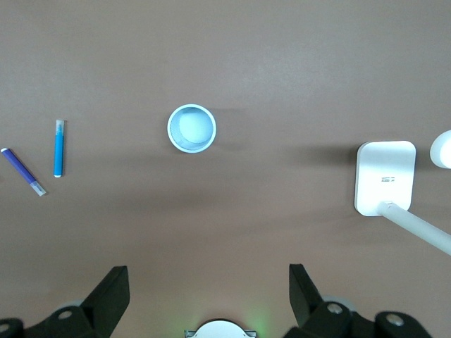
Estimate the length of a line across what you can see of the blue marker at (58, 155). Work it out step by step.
Physical size ~ 13.0 cm
Edge pixels: (58, 177), (60, 120)
Size in the image = sqrt((60 - 58)**2 + (177 - 120)**2) = 57 px
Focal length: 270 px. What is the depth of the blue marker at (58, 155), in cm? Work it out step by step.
Distance from the camera = focal length * physical size / size in the image = 270 * 13.0 / 57 = 61.6 cm
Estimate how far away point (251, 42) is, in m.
0.56
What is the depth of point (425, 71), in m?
0.56
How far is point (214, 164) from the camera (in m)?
0.62
